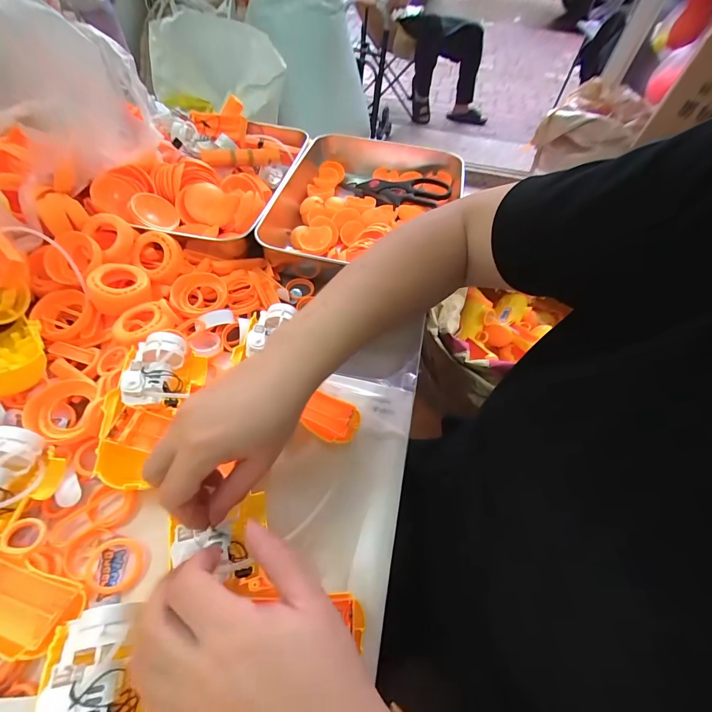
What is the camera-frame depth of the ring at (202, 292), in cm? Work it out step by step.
Opposite edges: (169, 293), (227, 293)
True size parallel to the image plane ≈ 6.5 cm
Size in pixels = 227 − 169 = 58 px
Focal length ≈ 360 px
Depth = focal length × true size / size in pixels = 360 × 6.5 / 58 = 40.3 cm
